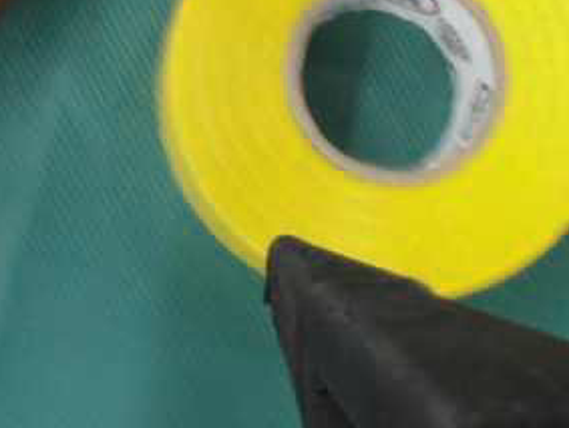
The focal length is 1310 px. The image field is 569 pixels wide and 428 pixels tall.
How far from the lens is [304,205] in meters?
0.21

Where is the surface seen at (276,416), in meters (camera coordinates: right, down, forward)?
(-0.001, 0.034, 0.223)

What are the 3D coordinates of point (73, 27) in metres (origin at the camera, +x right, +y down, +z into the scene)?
(-0.036, -0.032, 0.224)

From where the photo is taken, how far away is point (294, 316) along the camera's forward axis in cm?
14.5

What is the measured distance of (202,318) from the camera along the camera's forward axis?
8.75 inches

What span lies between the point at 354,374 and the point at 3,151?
11.4 centimetres

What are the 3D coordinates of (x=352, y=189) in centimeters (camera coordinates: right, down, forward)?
(1.1, -0.4, 21.1)

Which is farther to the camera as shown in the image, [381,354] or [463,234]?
[463,234]

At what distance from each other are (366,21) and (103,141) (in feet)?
0.17

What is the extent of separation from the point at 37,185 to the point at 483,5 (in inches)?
3.15

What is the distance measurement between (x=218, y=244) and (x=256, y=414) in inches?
1.17

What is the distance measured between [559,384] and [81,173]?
5.25 inches

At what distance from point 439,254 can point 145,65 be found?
0.06 meters

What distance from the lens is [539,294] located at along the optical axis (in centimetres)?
23.4

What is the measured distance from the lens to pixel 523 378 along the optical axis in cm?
10.3

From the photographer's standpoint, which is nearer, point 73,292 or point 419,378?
point 419,378

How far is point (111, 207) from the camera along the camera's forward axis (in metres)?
0.22

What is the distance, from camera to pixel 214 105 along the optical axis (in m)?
0.21

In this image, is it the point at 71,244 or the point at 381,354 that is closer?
the point at 381,354

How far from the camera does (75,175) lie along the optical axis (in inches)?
8.70

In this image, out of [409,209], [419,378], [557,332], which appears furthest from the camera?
[557,332]

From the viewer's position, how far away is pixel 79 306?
0.22 m

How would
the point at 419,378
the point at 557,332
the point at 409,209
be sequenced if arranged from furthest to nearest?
the point at 557,332, the point at 409,209, the point at 419,378
